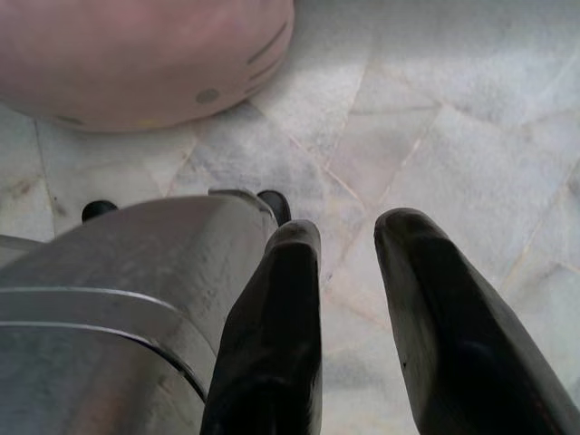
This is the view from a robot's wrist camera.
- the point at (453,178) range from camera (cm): 62
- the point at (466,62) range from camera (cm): 60
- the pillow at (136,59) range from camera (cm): 36
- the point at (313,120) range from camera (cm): 61
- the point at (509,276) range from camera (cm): 64
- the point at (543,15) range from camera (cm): 59
